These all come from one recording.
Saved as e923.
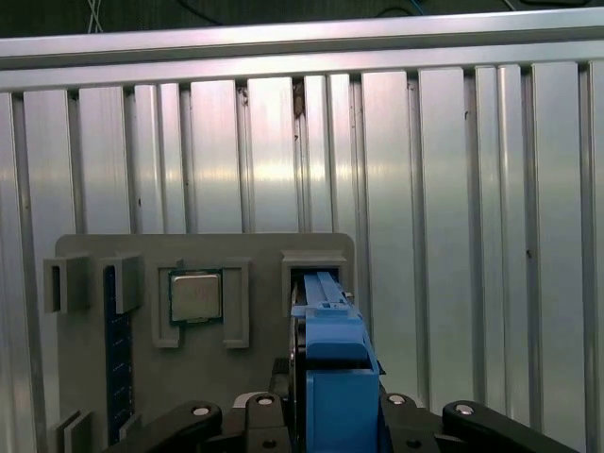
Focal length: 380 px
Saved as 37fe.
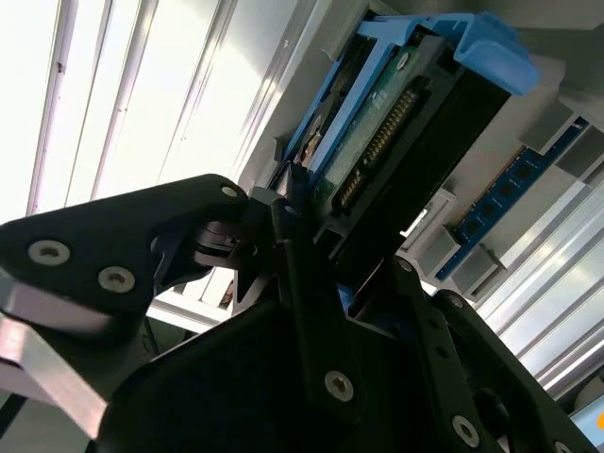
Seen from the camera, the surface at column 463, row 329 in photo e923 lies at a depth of 27 cm.
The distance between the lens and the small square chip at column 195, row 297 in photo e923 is 25 cm.
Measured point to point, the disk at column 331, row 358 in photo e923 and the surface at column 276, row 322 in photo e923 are 15 cm apart.
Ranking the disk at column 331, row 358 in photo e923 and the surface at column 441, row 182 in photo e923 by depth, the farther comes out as the surface at column 441, row 182 in photo e923.
